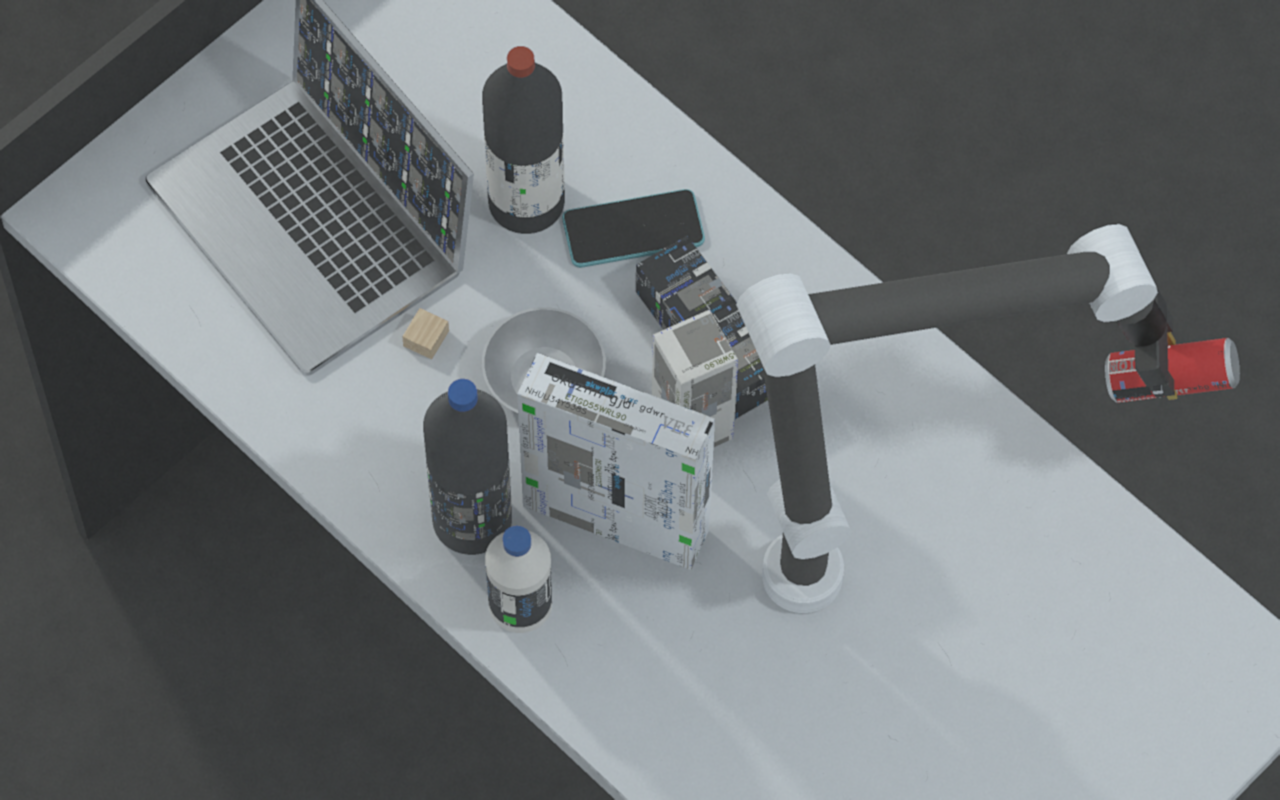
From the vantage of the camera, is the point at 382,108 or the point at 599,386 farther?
the point at 382,108

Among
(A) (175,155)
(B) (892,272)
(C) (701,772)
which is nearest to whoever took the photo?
(C) (701,772)

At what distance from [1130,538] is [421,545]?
77.6cm

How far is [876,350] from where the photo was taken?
171.37 inches

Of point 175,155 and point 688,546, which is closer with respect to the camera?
point 688,546

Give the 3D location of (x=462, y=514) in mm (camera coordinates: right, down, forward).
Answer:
(-189, 122, 4145)

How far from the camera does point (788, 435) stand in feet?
12.577

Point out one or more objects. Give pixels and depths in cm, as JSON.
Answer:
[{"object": "box", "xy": [697, 371], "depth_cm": 412.1}]

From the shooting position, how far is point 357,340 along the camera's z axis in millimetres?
4343

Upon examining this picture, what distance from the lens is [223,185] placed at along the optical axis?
14.529ft

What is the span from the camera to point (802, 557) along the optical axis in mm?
4080

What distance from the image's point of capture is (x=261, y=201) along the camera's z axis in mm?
4418

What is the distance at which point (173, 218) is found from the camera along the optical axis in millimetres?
4422

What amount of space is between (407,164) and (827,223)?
47.74 inches

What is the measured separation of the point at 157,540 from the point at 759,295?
176.4cm

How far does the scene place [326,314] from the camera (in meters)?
4.355

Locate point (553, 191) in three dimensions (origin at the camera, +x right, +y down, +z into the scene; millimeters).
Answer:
(-97, -234, 4357)

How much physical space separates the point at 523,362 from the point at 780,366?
0.739m
